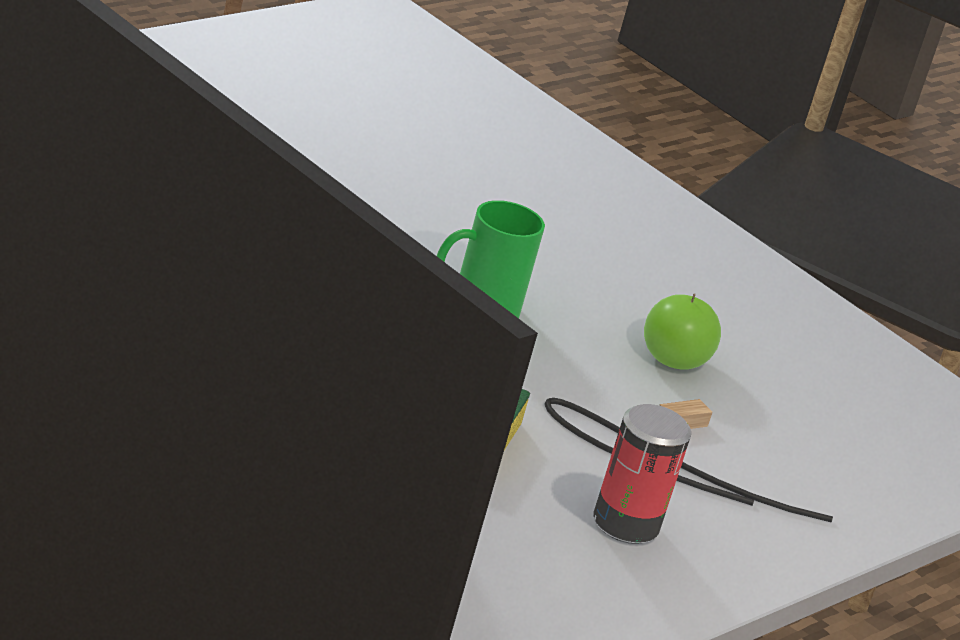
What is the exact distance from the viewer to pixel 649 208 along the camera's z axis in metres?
3.247

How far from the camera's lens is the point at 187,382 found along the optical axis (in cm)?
235.7

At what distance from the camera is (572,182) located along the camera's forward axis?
10.686 ft

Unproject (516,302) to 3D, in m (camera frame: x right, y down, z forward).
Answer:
(0.038, -0.018, 2.928)

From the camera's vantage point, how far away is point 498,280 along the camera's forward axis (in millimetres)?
2902

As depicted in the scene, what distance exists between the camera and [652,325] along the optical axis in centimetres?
291.6

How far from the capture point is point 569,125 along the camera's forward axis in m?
3.385

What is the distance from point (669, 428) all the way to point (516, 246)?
360 millimetres

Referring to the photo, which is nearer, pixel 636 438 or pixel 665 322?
pixel 636 438

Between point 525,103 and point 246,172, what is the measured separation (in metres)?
1.201

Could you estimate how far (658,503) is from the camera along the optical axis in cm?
262.2

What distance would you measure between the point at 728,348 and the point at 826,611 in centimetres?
91.7

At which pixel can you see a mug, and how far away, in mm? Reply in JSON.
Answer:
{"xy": [500, 251], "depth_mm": 2885}

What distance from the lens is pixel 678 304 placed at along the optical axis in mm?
2913

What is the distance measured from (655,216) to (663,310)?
0.338 m

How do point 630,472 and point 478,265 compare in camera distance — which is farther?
point 478,265

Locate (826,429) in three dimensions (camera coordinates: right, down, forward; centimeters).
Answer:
(36.3, 11.5, 291.1)

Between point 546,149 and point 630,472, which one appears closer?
point 630,472
